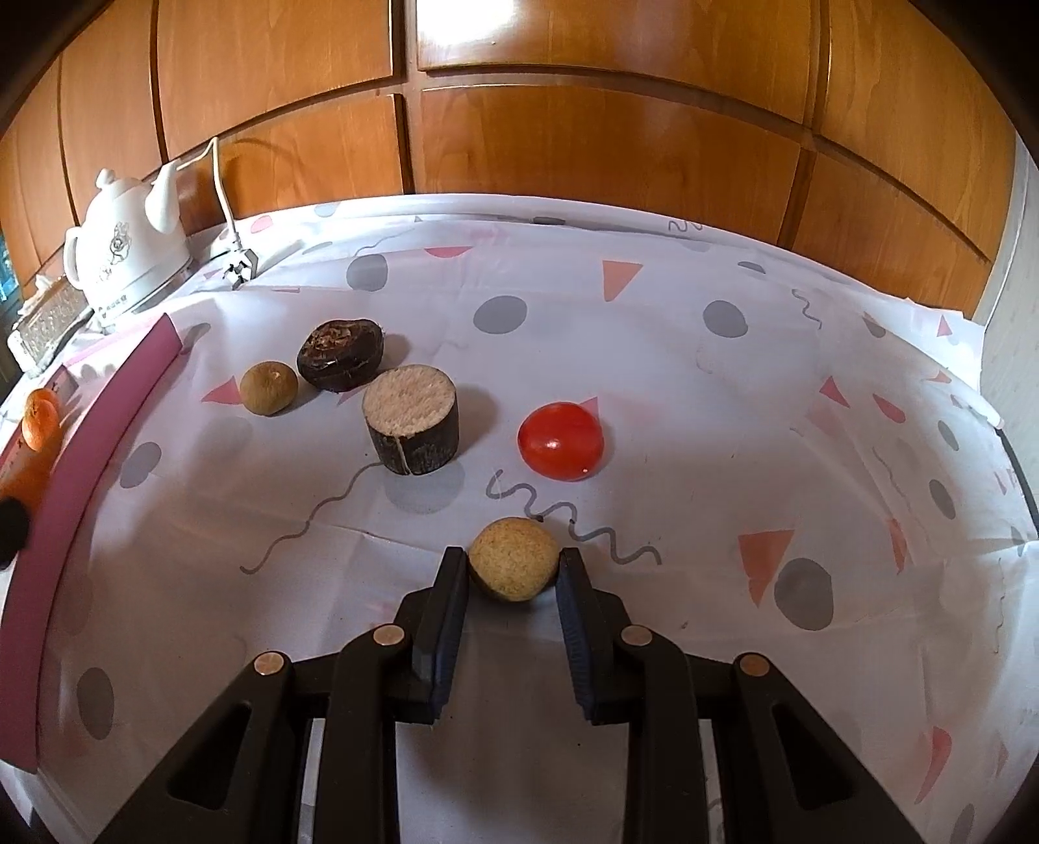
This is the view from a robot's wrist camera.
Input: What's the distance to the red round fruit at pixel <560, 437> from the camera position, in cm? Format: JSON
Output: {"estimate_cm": 13.7}
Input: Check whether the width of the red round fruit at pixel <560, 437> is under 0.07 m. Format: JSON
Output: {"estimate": true}
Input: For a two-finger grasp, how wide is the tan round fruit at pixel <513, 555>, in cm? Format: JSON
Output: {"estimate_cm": 2.5}
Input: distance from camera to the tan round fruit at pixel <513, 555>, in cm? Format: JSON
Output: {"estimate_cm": 10.9}
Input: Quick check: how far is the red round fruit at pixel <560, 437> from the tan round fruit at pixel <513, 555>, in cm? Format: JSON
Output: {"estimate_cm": 4.7}
